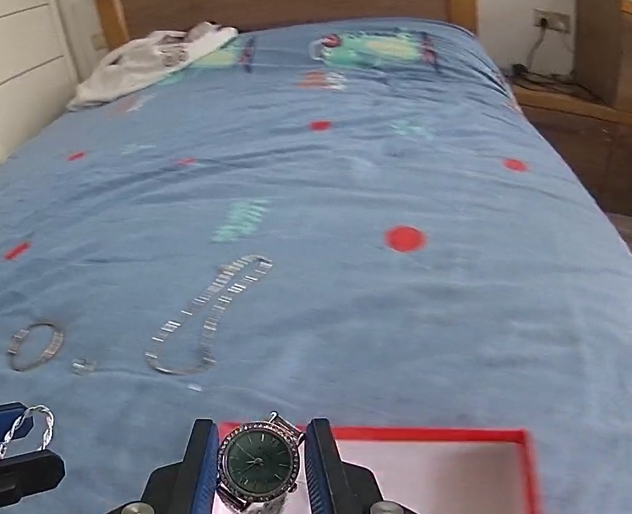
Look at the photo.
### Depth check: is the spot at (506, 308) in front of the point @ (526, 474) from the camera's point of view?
No

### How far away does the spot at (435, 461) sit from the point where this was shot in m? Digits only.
0.258

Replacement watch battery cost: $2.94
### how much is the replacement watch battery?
$2.94

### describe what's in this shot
A gripper is holding a watch over a red-edged white box or tray on a bed, with a chain necklace and other jewelry lying on the blue sheet.

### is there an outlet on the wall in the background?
Yes, at the top right.

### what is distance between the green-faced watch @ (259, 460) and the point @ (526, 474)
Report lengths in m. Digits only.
0.201

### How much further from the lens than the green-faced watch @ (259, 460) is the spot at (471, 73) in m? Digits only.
1.000

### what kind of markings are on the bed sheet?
The sheet has scattered red dots and green printed shapes on it.

